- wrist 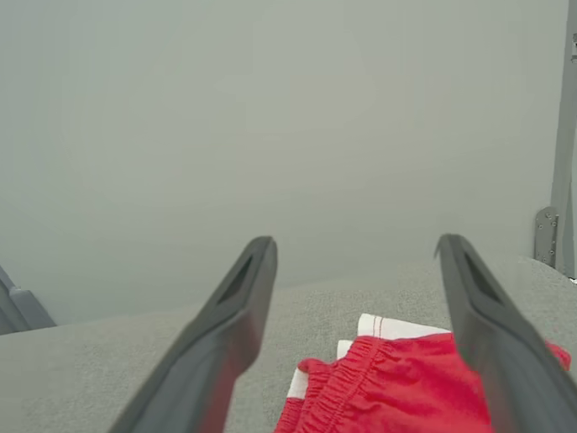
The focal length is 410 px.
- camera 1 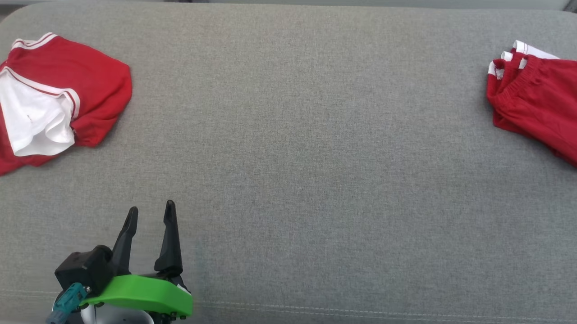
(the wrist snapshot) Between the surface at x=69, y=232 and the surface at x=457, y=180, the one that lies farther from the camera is the surface at x=69, y=232.
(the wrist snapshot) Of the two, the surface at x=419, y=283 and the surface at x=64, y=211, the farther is the surface at x=64, y=211.
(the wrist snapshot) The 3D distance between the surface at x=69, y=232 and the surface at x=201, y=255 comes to 21.1 cm.
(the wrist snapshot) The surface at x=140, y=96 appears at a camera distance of 57.9 cm.
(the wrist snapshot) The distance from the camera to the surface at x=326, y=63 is 53.1 cm.
